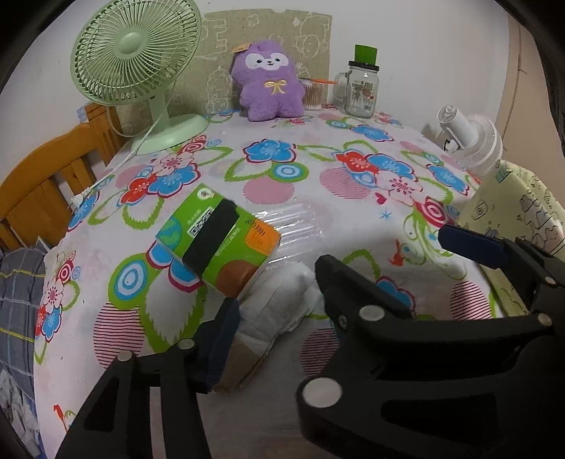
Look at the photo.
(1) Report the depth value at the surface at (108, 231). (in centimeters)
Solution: 18.6
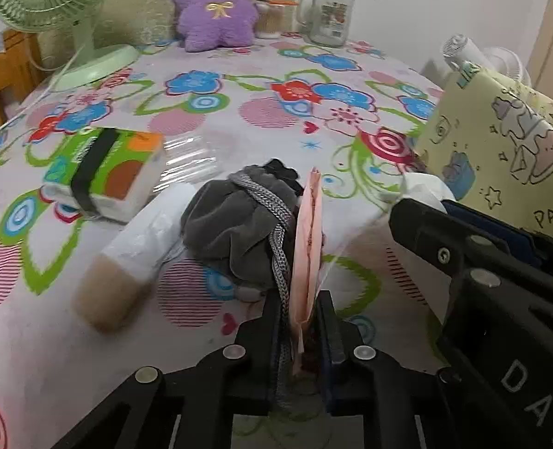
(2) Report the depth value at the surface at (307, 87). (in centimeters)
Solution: 30.0
